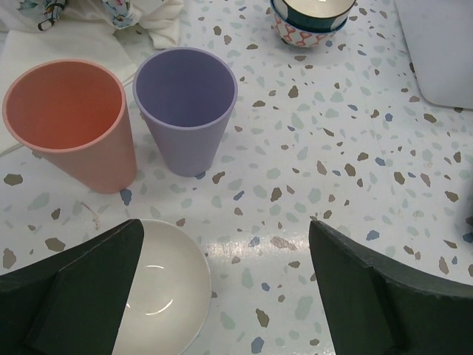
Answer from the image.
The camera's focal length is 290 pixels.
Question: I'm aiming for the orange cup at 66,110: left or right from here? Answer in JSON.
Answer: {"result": "left"}

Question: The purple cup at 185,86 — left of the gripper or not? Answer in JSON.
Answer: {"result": true}

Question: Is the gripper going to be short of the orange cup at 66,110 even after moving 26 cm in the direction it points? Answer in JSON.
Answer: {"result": false}

